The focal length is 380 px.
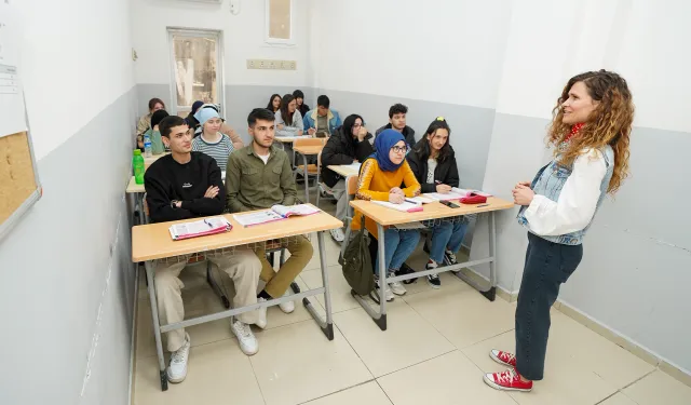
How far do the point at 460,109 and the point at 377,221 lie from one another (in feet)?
5.97

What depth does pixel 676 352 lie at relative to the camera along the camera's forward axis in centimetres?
227

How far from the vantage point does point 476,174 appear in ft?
11.7

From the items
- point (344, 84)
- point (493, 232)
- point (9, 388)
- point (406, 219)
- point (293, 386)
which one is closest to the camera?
point (9, 388)

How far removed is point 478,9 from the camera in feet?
11.0

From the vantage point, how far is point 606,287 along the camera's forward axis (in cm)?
258

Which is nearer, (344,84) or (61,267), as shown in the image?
(61,267)

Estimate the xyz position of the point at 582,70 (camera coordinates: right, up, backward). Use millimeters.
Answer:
(1555, 864, -2498)

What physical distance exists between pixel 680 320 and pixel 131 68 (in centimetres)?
576

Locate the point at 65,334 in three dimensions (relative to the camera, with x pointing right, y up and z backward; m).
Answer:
(-0.64, -0.30, -0.87)

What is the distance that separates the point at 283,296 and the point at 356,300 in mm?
634

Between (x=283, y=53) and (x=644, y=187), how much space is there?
5794 millimetres

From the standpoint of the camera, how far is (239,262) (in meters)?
2.26

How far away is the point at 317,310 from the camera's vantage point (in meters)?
2.69

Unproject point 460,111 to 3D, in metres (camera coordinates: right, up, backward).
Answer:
(1.10, 0.87, -3.63)

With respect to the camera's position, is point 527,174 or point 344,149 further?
point 344,149

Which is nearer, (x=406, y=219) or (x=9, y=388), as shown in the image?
(x=9, y=388)

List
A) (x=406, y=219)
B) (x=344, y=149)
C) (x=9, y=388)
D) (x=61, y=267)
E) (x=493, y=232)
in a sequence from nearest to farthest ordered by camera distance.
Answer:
(x=9, y=388)
(x=61, y=267)
(x=406, y=219)
(x=493, y=232)
(x=344, y=149)

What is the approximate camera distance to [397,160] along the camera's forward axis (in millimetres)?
2834

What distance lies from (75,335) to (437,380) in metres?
1.80

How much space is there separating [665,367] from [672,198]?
1038 millimetres

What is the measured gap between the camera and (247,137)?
6898 mm

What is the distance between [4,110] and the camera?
1.93 ft
